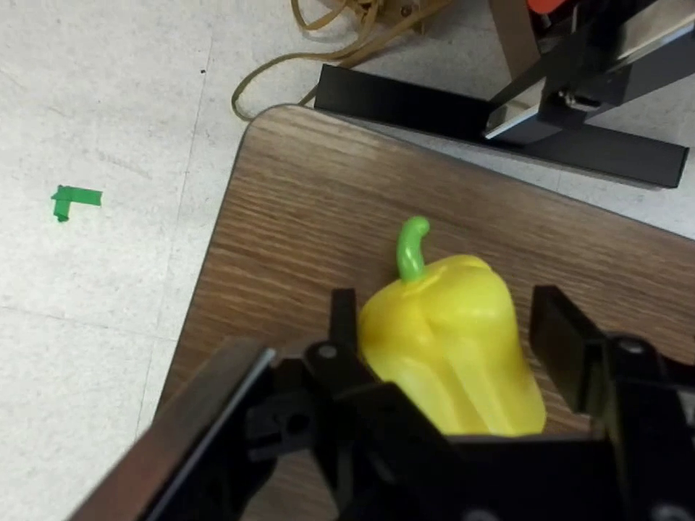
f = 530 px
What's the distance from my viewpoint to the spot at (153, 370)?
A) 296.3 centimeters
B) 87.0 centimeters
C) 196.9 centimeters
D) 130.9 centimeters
B) 87.0 centimeters
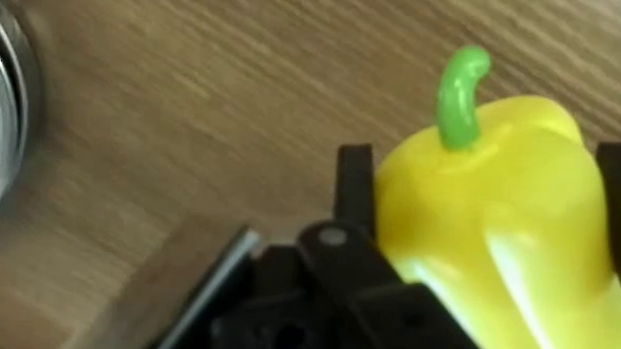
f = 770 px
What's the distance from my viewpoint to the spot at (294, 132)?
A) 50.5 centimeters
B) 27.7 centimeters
B) 27.7 centimeters
